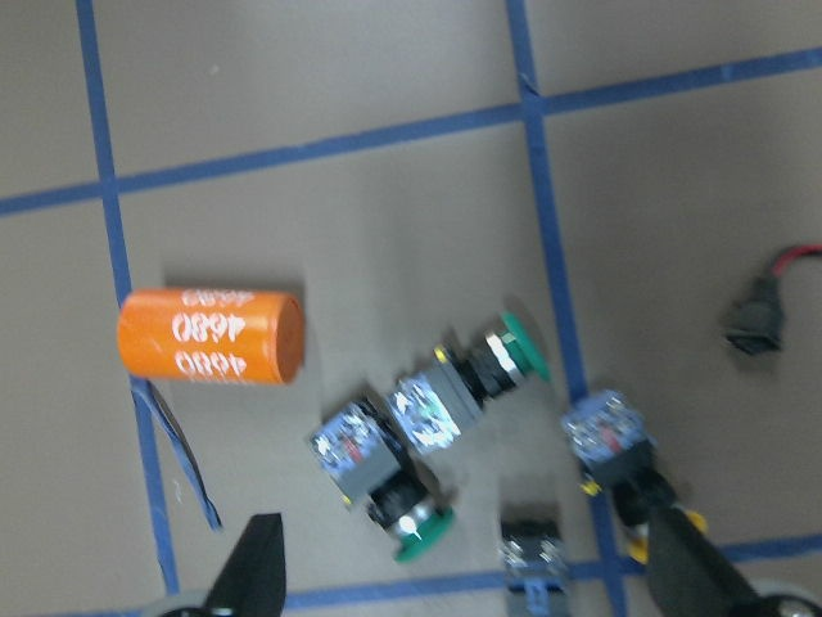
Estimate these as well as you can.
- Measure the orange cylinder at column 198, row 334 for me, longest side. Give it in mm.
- 90 mm.
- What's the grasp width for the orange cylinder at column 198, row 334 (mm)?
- 45 mm.
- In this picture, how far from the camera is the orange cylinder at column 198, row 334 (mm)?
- 287 mm.
